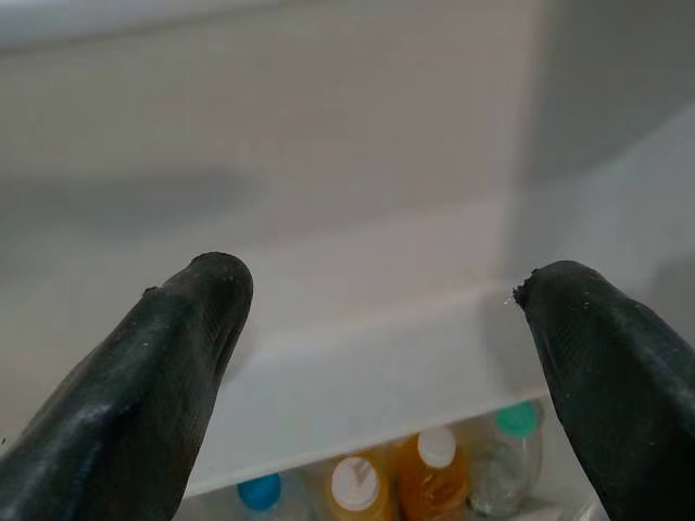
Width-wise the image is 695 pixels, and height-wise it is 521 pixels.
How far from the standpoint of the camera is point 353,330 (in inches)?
9.45

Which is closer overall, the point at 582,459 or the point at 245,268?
the point at 582,459

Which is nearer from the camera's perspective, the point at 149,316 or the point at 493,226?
the point at 149,316

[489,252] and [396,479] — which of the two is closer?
[489,252]

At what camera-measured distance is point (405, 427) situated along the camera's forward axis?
22.4cm

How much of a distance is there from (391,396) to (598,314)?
175 millimetres

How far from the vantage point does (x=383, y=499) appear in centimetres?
35.4

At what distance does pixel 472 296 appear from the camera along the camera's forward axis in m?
0.246

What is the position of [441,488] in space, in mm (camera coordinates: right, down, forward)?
(78, 191, 358)

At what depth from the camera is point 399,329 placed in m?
0.247

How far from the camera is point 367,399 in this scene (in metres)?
0.234

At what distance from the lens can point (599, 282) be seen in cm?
8.0

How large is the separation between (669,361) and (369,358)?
0.192m

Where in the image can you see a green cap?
(518, 420)

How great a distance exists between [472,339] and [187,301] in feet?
0.667

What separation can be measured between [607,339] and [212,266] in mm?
72

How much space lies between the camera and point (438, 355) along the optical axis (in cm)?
24.5

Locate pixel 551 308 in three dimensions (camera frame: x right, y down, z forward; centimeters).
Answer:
(4.1, 1.1, 8.7)
